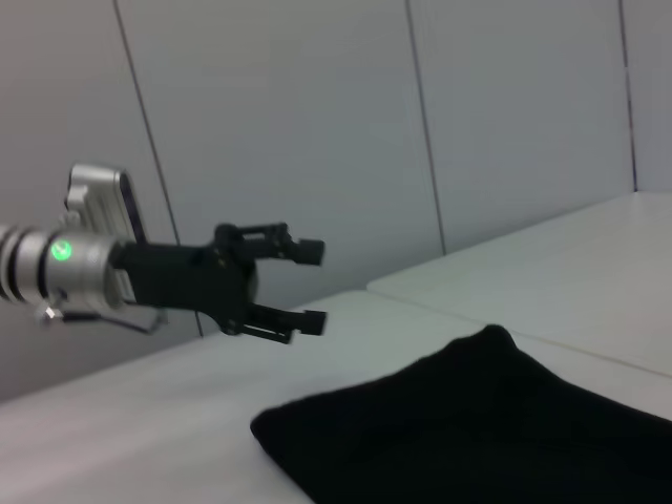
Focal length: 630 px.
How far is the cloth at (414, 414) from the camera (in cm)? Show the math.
Actual span ≈ 28.9 cm
Edge pixels: (260, 414), (647, 414)
Span in pixels = 647 − 260 = 387 px
Depth = focal length × actual span ÷ span in pixels = 630 × 28.9 ÷ 387 = 47.0 cm
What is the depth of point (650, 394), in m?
0.469
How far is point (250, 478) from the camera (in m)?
0.455
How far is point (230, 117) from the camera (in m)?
0.861
